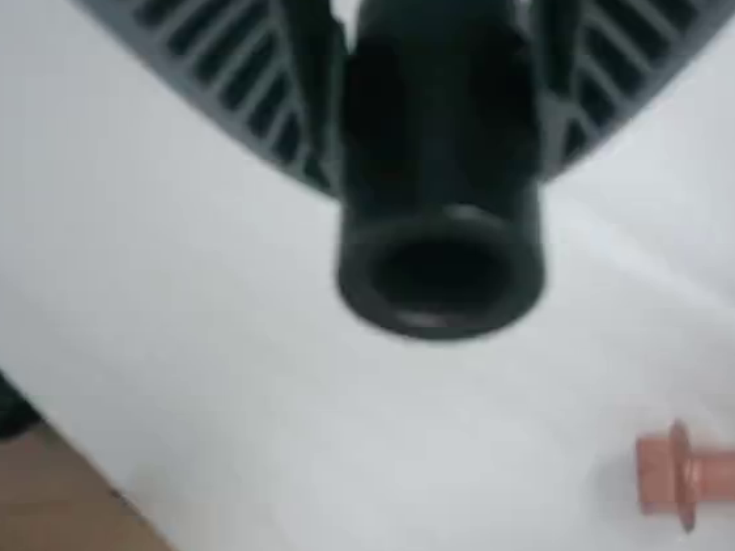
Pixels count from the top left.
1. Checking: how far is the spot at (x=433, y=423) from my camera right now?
24.9 cm.
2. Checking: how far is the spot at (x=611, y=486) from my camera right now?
25.1 cm.
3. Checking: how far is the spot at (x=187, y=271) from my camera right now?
24.6 cm.
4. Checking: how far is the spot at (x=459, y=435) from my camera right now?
25.0 cm.
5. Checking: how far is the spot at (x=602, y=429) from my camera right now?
25.1 cm.
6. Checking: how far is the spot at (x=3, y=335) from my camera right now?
24.4 cm.
